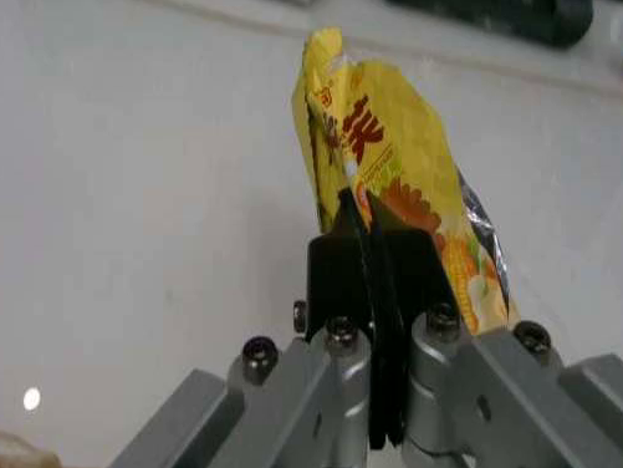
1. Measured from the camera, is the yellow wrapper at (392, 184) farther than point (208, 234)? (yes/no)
No
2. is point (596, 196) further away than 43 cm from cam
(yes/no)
No
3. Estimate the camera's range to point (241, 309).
18.8 cm
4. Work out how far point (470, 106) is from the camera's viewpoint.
31.3 cm
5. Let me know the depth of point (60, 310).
18.0 cm
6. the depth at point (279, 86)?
30.7 cm
